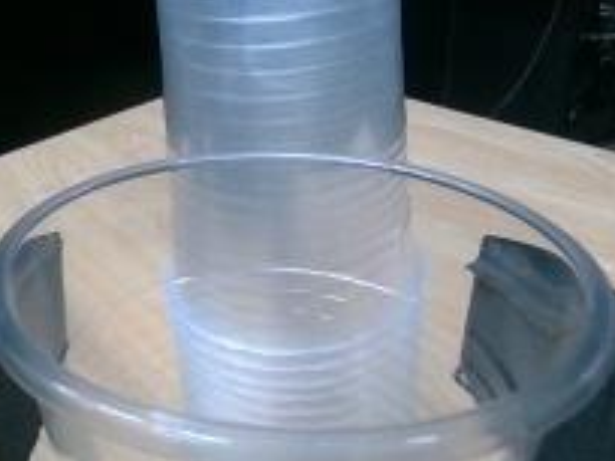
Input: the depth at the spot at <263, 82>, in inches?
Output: about 5.1in
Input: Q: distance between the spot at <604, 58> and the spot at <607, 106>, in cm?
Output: about 12.7cm
